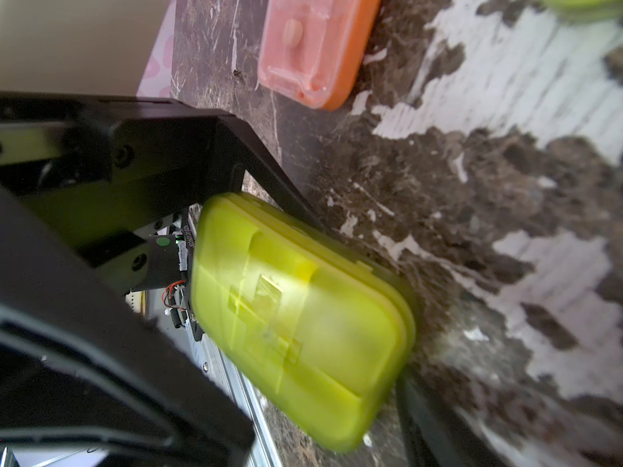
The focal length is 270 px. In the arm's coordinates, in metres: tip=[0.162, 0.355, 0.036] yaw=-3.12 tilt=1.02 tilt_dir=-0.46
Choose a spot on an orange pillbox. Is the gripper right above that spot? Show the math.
Orange pillbox: at (316, 40)
Where the gripper would land: (310, 376)
Gap right in the picture ≈ -0.013 m, after correcting for the viewing angle (in raw pixels, the point is right of the landing spot)
Gap up in the picture ≈ 0.120 m
Picture right, in the arm's axes = (cos(yaw), sin(yaw)) = (cos(-3.12), sin(-3.12)) = (-1.000, -0.022)
Picture up, in the arm's axes = (-sin(yaw), cos(yaw)) = (0.022, -1.000)
Move = gap right × picture right + gap up × picture up = -0.013 × (-1.000, -0.022) + 0.120 × (0.022, -1.000) = (0.016, -0.120) m
New position = tip + move = (0.162, 0.355) + (0.016, -0.120) = (0.178, 0.235) m
Length of the move = √(0.016² + (-0.120)²) = 0.121 m
Lined up (within 0.02 m)? 0.121 ≥ 0.02, so no
